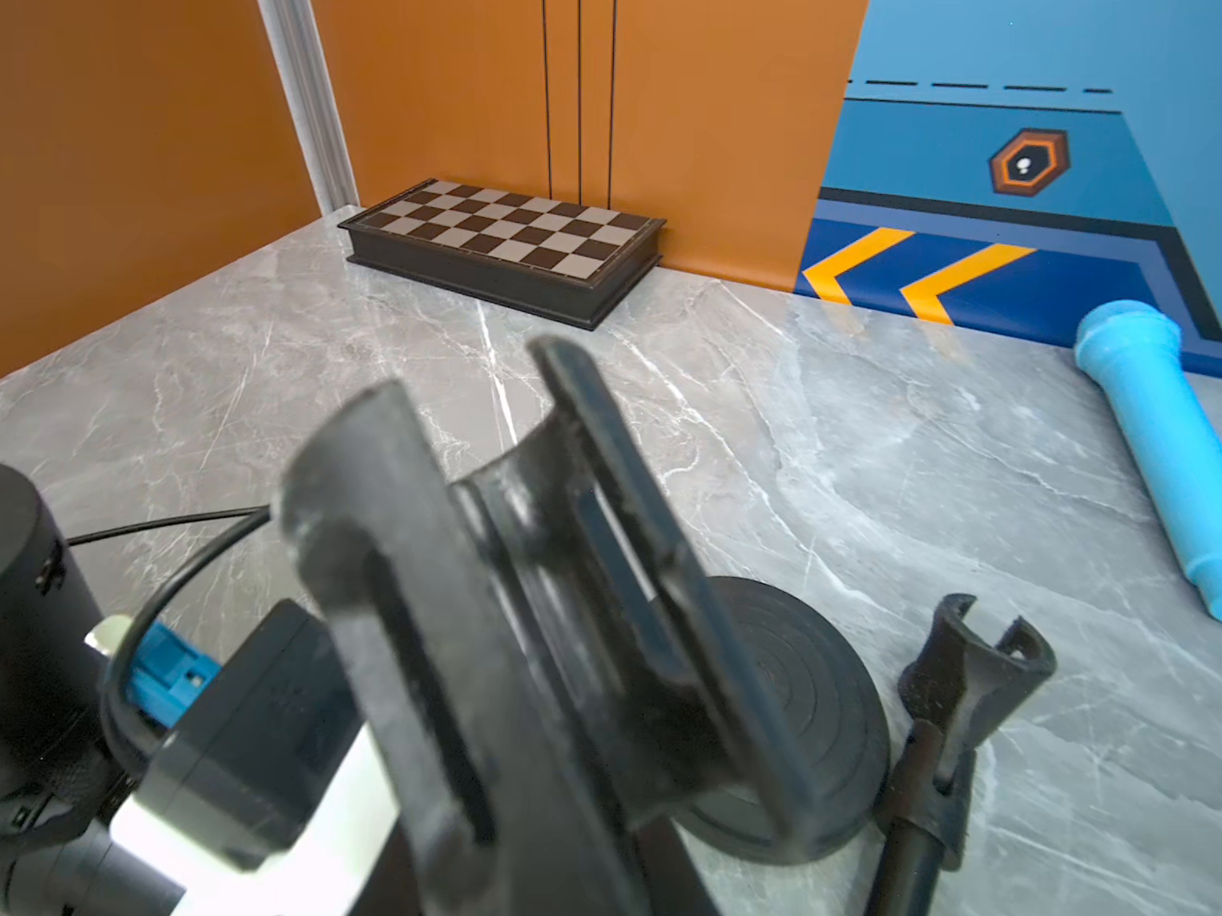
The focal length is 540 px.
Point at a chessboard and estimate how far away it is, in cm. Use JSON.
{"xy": [549, 257], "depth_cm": 49.8}
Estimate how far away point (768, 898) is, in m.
0.20
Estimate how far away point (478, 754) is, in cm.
5.6
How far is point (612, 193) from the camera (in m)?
0.57
